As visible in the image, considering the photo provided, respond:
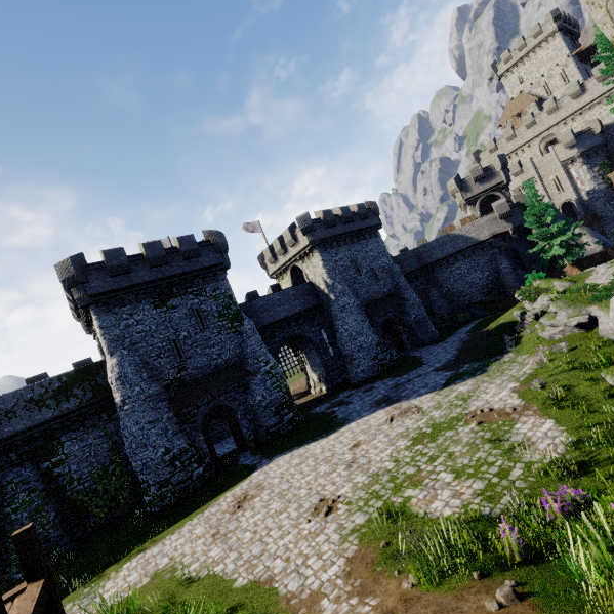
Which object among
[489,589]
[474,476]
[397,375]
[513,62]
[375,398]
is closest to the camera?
[489,589]

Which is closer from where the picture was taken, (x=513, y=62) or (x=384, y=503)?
(x=384, y=503)

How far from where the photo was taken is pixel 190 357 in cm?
2416

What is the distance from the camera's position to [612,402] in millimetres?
11444

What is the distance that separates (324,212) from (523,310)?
64.5 ft

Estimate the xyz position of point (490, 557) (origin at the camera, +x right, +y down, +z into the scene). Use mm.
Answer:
(4078, 5555, 7446)

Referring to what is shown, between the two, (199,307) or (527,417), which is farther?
(199,307)

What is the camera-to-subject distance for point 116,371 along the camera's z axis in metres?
21.2

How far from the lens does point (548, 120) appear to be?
48850 mm

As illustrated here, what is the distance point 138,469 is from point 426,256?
122ft

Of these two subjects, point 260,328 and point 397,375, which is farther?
point 260,328

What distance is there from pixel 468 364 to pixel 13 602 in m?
23.0

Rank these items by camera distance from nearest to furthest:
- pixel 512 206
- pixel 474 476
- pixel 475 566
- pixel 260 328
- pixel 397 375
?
pixel 475 566
pixel 474 476
pixel 397 375
pixel 260 328
pixel 512 206

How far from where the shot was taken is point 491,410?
14458 millimetres

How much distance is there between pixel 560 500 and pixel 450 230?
40.1 meters

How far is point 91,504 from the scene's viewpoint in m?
21.6

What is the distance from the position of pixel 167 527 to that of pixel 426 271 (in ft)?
123

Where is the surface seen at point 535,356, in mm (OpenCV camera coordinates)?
(12334, 2631, 17848)

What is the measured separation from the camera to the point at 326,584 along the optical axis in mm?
9012

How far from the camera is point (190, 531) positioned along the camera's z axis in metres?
15.2

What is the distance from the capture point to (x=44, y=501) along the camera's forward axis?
19876mm

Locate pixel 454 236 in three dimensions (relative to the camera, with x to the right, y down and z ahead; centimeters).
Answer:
(1798, -869, 3995)

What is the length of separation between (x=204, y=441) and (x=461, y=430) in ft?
55.7
